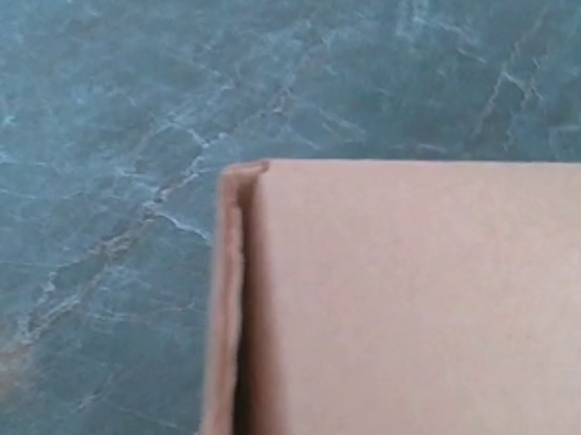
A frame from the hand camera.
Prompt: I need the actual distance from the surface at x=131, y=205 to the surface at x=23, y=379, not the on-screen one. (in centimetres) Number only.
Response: 6.2

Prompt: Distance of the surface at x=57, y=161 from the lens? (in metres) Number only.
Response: 0.215

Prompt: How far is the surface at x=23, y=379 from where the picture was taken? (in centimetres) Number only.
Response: 16.0

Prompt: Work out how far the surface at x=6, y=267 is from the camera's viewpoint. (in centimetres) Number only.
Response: 18.3

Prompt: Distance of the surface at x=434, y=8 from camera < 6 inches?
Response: no

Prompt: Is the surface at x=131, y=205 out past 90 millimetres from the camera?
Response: yes

